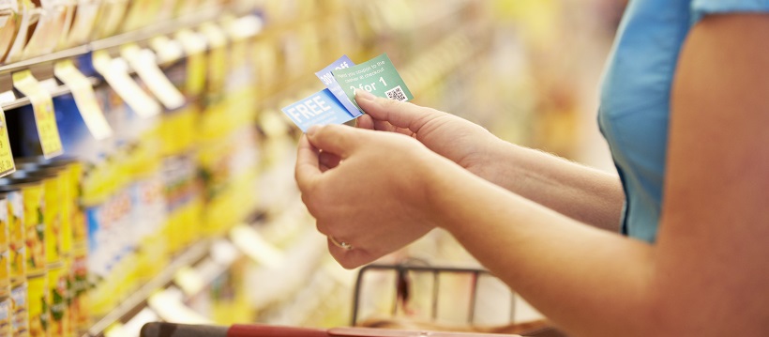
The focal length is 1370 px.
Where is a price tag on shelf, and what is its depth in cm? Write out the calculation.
Location: (40, 113)
Edge pixels: (23, 70), (57, 155)
Apparent span = sqrt((57 - 23)**2 + (155 - 70)**2) = 92 px
Actual span ~ 9.0 cm
Distance from the camera = focal length * actual span / apparent span = 1370 * 9.0 / 92 = 134.0 cm
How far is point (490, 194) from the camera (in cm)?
101.6
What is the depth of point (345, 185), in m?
1.068
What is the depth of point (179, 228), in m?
1.941
